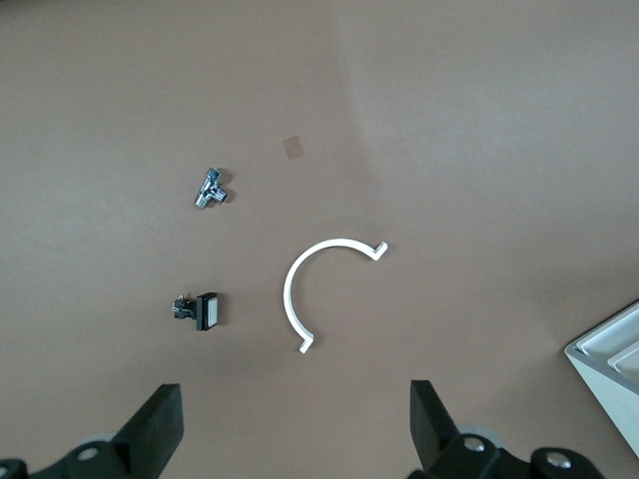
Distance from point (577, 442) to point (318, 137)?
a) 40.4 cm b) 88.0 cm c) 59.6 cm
c)

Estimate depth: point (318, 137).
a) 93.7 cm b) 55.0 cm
b)

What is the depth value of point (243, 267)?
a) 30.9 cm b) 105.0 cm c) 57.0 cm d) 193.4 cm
c)

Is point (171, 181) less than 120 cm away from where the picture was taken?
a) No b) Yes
b)

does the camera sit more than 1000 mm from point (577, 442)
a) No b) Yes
a)

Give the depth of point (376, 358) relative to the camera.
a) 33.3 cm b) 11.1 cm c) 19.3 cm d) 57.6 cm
d)

